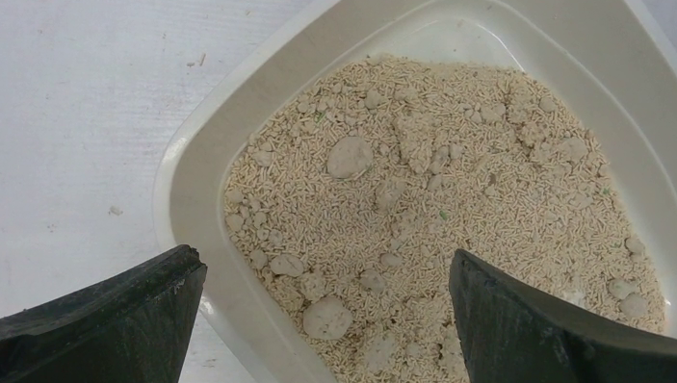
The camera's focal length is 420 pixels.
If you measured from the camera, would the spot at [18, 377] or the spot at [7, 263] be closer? The spot at [18, 377].
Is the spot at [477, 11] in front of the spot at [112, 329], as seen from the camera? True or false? False.
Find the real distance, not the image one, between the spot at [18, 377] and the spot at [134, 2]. 26.4 cm.
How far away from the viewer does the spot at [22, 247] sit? 26.3 cm.
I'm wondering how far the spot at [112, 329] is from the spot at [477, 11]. 28.5 cm.
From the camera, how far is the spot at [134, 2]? 26.6 cm.
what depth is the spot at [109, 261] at 27.0 cm.
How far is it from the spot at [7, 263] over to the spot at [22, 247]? 1.4 cm.
